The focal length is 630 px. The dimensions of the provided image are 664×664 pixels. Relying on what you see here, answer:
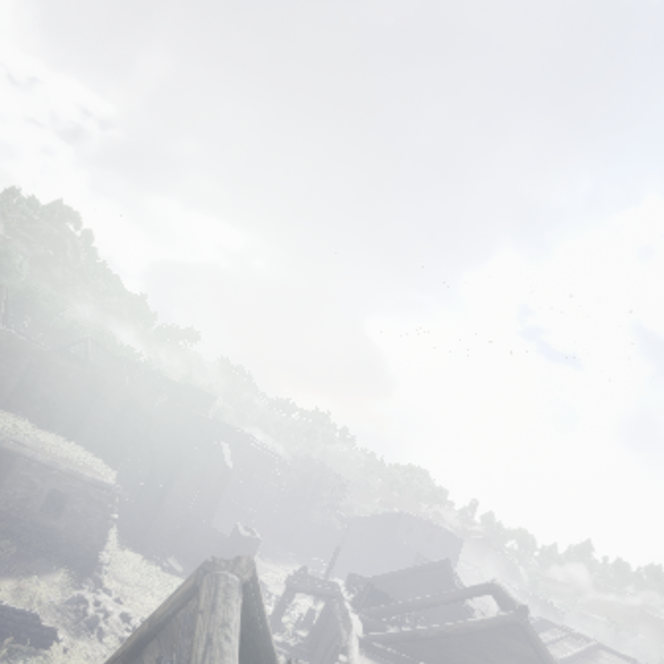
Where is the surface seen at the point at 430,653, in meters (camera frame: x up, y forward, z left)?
(-9.87, 19.36, -3.12)

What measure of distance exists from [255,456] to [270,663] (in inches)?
2188

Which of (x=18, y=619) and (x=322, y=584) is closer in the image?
(x=18, y=619)

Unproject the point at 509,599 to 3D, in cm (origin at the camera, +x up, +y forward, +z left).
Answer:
(-884, 2052, -593)

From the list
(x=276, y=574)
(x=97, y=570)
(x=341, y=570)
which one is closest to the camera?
(x=97, y=570)

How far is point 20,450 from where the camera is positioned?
22.7 meters

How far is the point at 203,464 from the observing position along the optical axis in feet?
111

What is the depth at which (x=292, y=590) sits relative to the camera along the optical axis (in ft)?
93.0

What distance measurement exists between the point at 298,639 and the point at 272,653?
1045 inches

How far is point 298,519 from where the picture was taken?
7616 cm

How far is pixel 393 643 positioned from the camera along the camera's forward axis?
1939 cm

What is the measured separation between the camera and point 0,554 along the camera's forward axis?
20.7 metres

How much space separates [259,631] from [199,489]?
1495 inches

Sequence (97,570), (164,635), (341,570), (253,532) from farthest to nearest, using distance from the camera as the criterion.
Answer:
1. (341,570)
2. (253,532)
3. (97,570)
4. (164,635)

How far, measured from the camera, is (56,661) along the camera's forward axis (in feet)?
56.4

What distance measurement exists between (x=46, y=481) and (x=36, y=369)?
9215mm

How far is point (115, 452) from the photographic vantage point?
32.1 metres

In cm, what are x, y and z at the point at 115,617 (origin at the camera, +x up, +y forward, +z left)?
(-880, 2022, 655)

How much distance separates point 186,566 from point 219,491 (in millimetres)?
9058

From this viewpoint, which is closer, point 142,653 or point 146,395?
point 142,653

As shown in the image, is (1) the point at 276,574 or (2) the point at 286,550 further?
(2) the point at 286,550

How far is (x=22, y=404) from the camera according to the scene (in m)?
30.3

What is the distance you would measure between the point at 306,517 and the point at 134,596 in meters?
54.9
